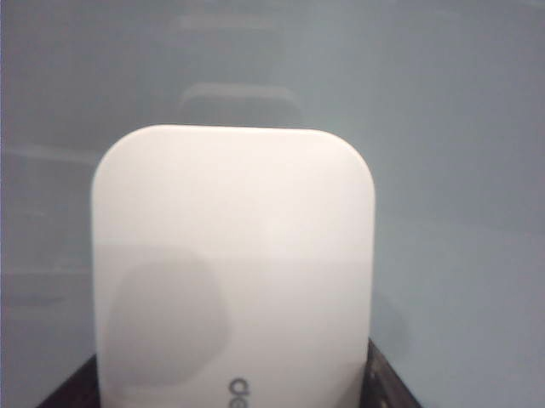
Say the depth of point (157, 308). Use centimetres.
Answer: That's 9 cm.
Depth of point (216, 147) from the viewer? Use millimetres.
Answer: Its depth is about 84 mm.
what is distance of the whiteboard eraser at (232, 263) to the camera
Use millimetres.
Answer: About 87 mm.
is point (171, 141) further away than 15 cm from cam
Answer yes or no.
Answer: No.
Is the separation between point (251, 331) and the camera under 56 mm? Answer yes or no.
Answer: No.
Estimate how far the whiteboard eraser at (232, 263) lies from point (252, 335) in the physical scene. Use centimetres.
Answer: Just about 2 cm.
